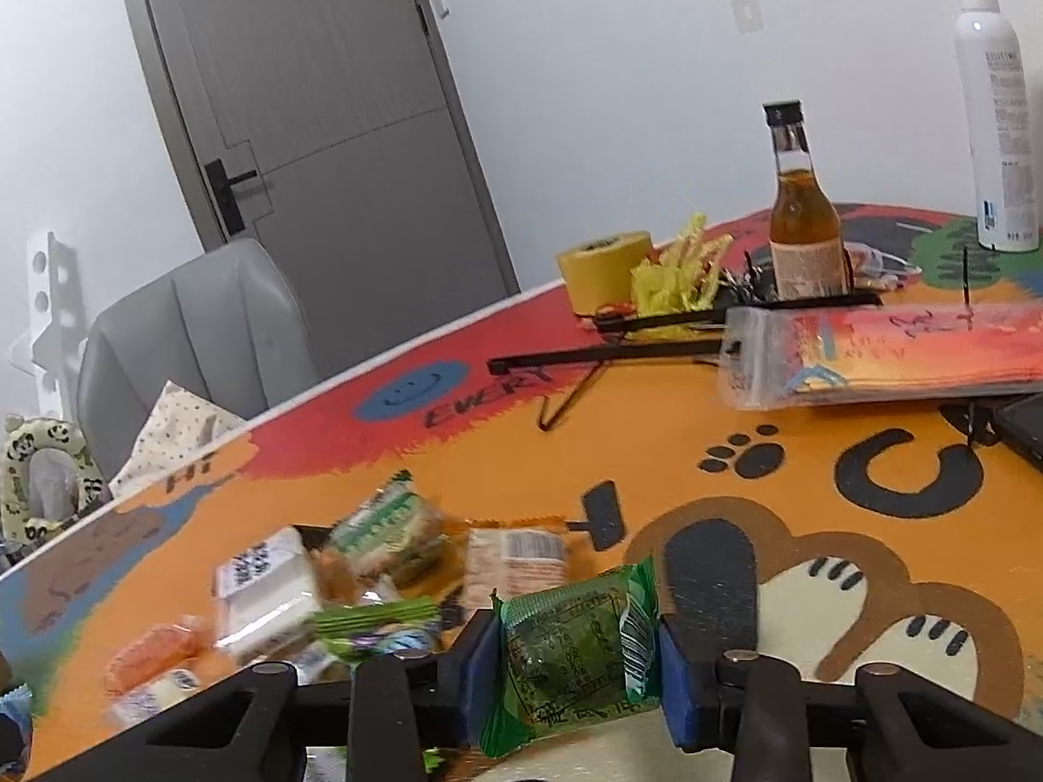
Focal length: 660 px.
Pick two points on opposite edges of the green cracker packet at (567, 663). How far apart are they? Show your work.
True size ≈ 3.0 cm
Opposite edges: (549, 590), (584, 727)
Apparent size = √((584 - 549)² + (727 - 590)²) = 141 px
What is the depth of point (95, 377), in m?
0.904
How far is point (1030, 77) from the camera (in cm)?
41.6
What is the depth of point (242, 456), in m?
0.497
